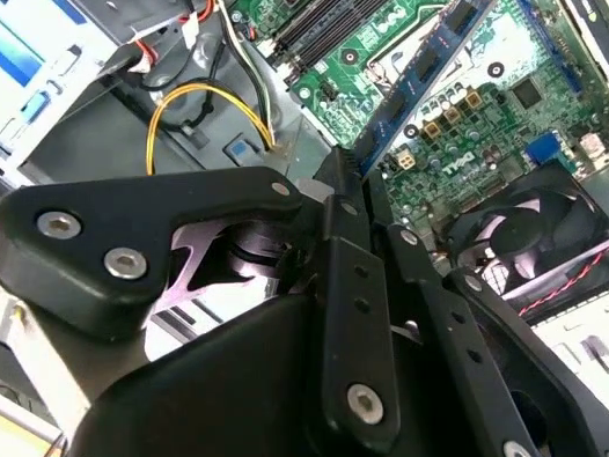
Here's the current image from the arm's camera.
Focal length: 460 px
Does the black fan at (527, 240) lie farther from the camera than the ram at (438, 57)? Yes.
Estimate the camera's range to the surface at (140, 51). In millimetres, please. 290 millimetres.
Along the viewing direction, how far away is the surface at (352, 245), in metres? 0.100 metres.
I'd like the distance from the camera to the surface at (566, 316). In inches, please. 9.5 inches.
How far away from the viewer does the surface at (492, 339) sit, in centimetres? 10.7 centimetres.
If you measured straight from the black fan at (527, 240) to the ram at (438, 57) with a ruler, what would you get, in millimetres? 169 millimetres.
